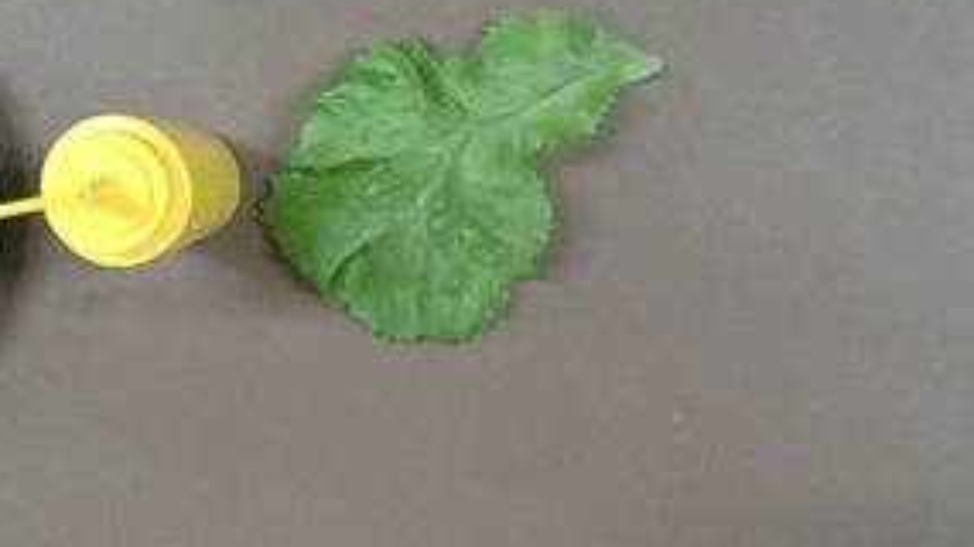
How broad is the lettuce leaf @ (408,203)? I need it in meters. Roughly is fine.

0.10 m

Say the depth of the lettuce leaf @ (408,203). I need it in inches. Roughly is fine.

21 in

